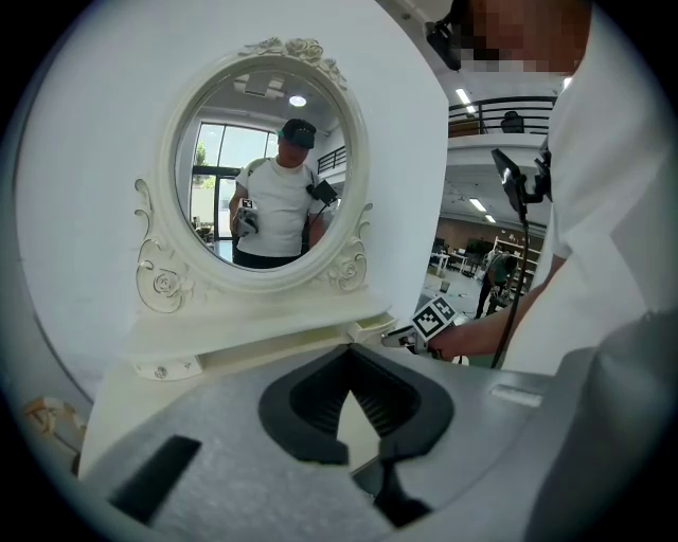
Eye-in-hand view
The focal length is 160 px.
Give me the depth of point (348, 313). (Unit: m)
It's roughly 0.457 m from the lens.

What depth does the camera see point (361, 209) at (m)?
Looks like 0.483 m.

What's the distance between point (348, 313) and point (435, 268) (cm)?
Approximately 597.1 cm.

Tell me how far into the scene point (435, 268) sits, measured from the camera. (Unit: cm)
Maybe 535.5 cm.

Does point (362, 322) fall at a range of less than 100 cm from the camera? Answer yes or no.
Yes.

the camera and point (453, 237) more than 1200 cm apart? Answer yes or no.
No.

